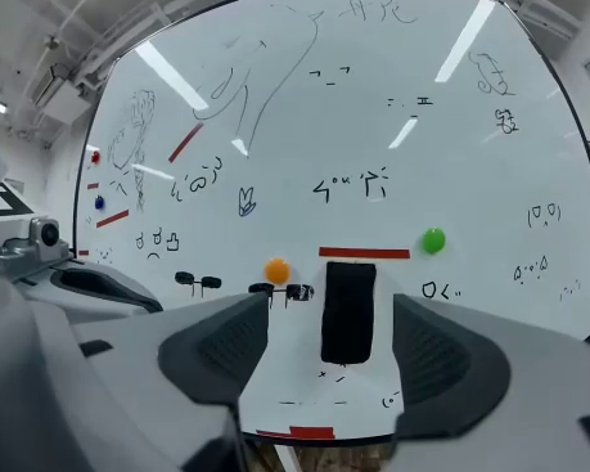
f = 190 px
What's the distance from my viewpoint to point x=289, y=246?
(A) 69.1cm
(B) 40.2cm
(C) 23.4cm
C
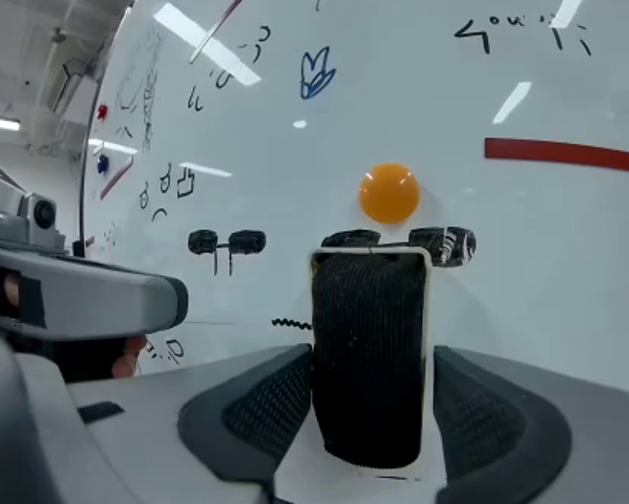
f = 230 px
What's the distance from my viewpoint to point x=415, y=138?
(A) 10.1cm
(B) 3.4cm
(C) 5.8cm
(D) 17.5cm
A
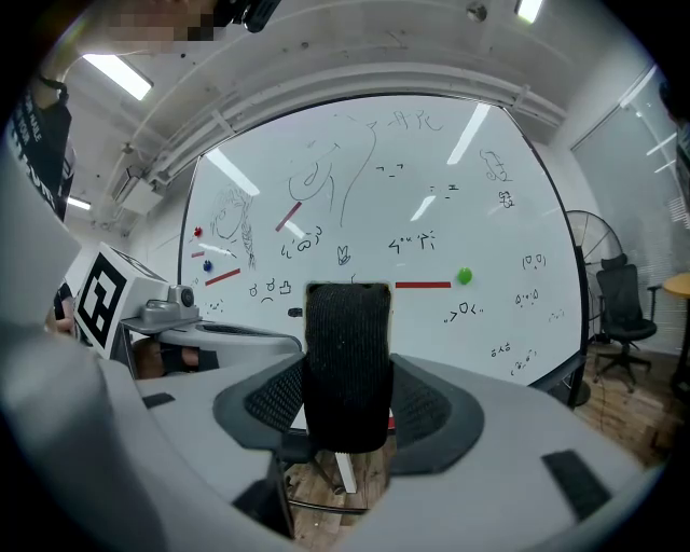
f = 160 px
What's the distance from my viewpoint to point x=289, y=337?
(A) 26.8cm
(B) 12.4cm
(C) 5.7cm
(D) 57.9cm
B
